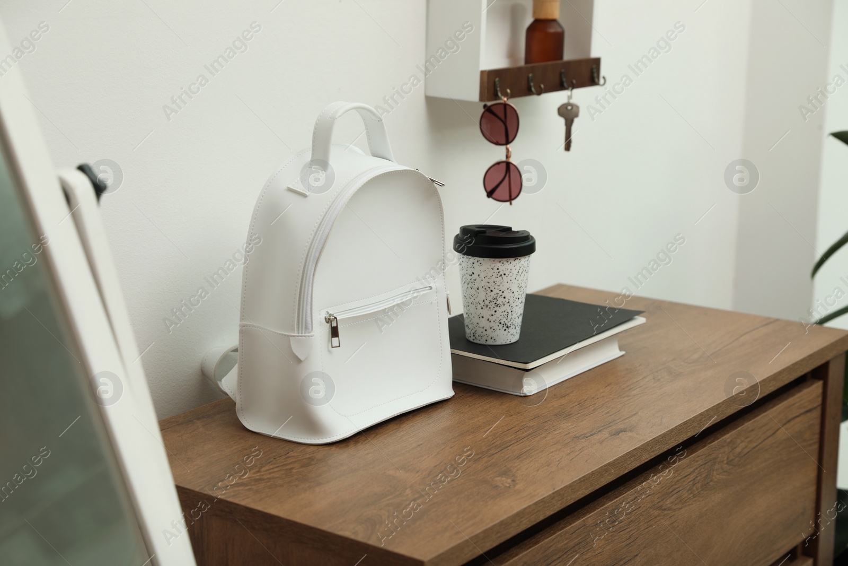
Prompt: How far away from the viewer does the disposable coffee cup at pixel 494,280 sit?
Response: 117.3 centimeters.

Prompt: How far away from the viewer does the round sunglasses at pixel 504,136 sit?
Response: 127.9 centimeters.

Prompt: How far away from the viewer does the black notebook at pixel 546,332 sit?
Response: 122.1 centimeters.

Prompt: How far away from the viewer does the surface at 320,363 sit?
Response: 102.4 centimeters.

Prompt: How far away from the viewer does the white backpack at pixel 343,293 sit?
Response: 104.3 centimeters.

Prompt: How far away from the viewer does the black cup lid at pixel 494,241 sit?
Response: 117.0 centimeters.

